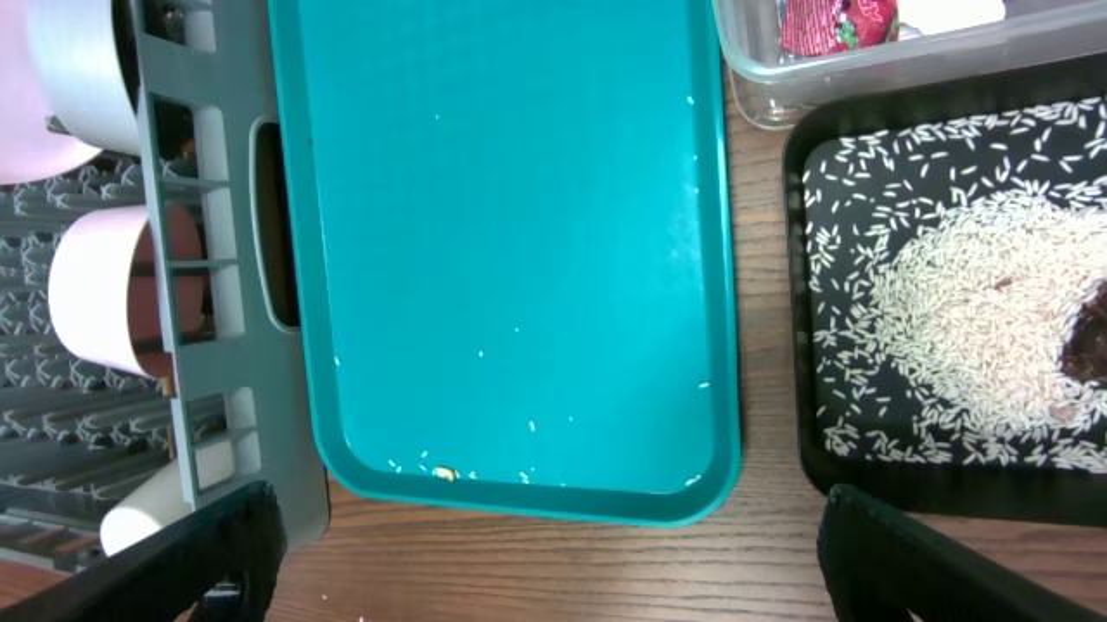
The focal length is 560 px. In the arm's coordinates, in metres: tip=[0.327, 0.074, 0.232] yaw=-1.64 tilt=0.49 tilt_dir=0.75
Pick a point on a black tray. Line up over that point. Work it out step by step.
Black tray: at (1050, 495)
Where the gripper would land: (704, 332)
Offset right in the picture ≈ 0.158 m
Offset up in the picture ≈ -0.066 m
Picture right, in the arm's axes = (cos(yaw), sin(yaw)) = (cos(-1.64), sin(-1.64)) = (-0.069, -0.998)
Picture up, in the arm's axes = (-sin(yaw), cos(yaw)) = (0.998, -0.069)
Move = offset right · picture right + offset up · picture up = 0.158 · (-0.069, -0.998) + (-0.066) · (0.998, -0.069) = (-0.077, -0.153) m
Goal = tip + move = (0.327, 0.074) + (-0.077, -0.153) = (0.250, -0.079) m
Length of the move = √((-0.077)² + (-0.153)²) = 0.171 m
Lined up already (within 0.02 m)? 0.171 ≥ 0.02, so no
